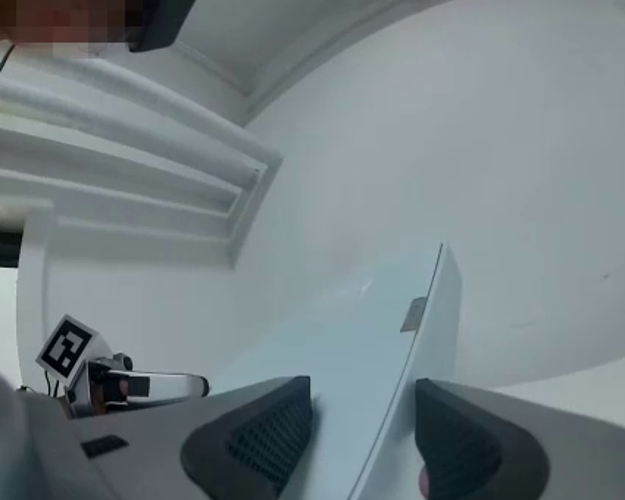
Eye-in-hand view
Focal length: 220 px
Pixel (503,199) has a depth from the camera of 0.50 m.
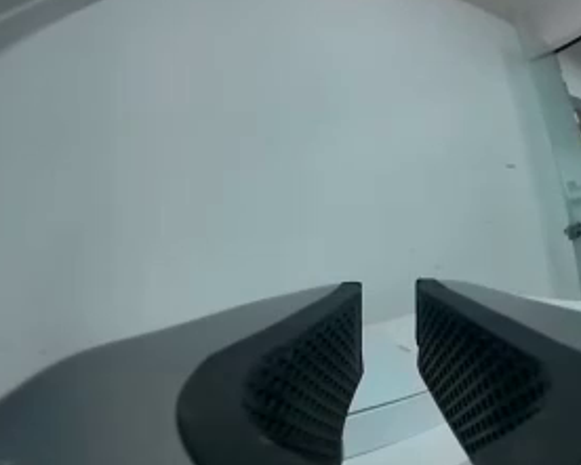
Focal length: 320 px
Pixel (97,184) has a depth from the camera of 0.86 m.
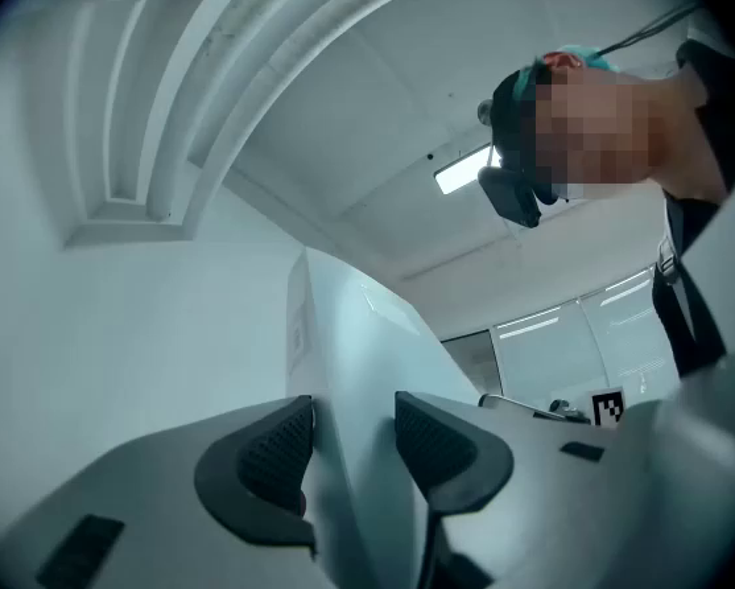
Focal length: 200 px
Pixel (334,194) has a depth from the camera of 1.94 m.
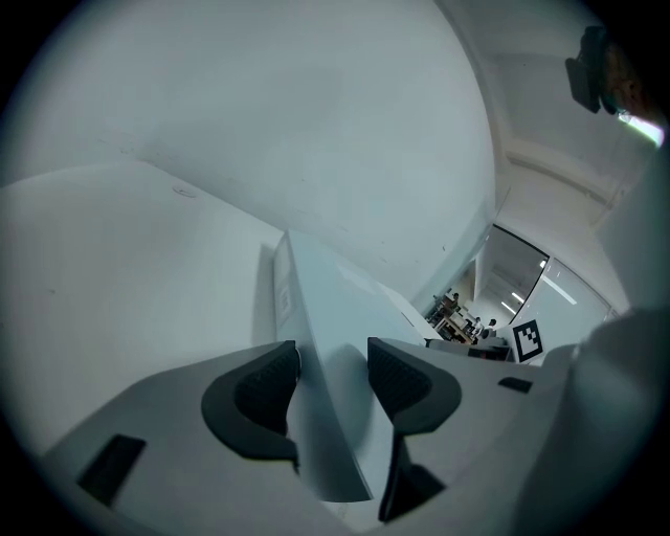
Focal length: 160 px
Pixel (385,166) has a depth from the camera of 0.61 m.
